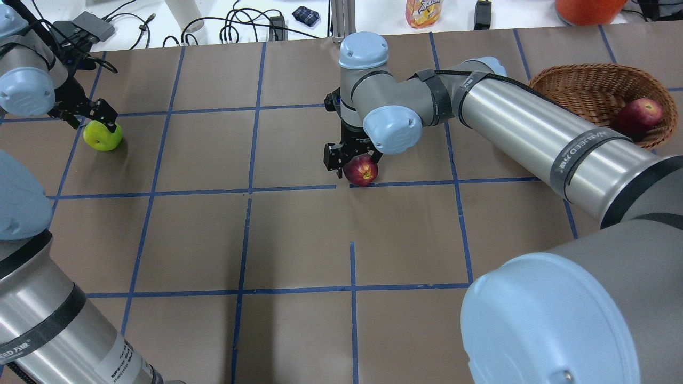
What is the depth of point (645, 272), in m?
0.212
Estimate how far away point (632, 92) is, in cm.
91.2
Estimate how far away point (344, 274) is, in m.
0.798
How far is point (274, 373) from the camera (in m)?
0.727
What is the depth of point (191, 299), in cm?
79.7
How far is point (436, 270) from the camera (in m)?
0.795
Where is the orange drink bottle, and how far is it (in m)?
(419, 14), 1.148 m
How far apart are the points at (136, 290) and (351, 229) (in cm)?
48.4
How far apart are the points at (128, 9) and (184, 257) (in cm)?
98.9
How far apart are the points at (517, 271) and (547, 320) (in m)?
0.040
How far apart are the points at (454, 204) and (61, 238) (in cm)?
91.7
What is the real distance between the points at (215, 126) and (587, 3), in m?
1.100
